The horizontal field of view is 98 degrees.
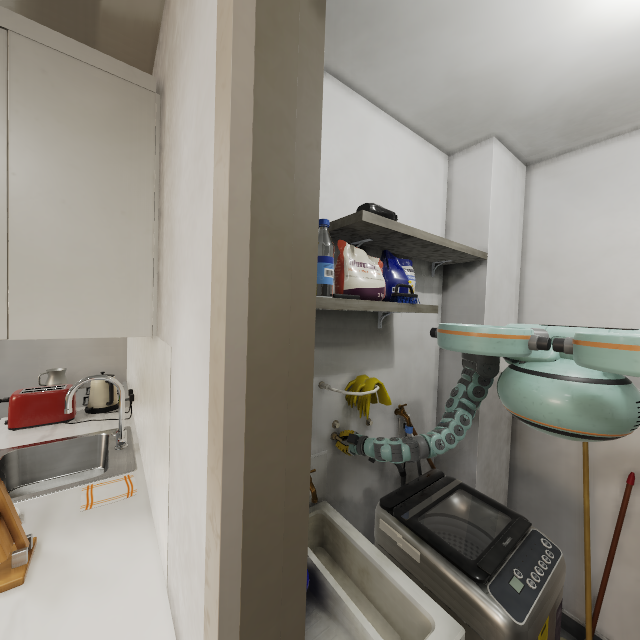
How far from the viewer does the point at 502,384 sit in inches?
35.41

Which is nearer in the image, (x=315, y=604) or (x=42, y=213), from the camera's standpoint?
(x=42, y=213)

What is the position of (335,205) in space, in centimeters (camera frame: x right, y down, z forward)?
(5.9, -43.6, 105.8)

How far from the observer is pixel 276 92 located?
0.334 m

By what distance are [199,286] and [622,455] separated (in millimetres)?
1916

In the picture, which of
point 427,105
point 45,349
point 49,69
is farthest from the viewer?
point 45,349

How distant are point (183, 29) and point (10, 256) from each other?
0.647m

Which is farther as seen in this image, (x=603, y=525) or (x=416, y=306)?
(x=603, y=525)

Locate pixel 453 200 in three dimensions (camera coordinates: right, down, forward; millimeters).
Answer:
(713, -638, 1485)

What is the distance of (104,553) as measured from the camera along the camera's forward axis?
76.4 cm

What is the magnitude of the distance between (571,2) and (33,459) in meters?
2.604

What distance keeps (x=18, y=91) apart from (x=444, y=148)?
1608 millimetres

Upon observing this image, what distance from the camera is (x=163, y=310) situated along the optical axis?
76.4 cm

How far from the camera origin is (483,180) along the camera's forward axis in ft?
4.480

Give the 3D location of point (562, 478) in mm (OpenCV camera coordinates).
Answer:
(1264, 826, 1449)

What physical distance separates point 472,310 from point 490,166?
697 millimetres

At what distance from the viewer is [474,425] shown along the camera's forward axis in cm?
139.0

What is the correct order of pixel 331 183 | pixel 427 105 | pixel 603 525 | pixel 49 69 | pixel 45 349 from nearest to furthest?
pixel 49 69, pixel 331 183, pixel 427 105, pixel 603 525, pixel 45 349

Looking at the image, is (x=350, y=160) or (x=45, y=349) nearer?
(x=350, y=160)

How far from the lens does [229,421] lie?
12.55 inches

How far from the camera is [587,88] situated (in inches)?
40.88

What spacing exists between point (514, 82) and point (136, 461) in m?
2.140

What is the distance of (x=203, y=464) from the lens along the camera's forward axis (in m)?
0.423
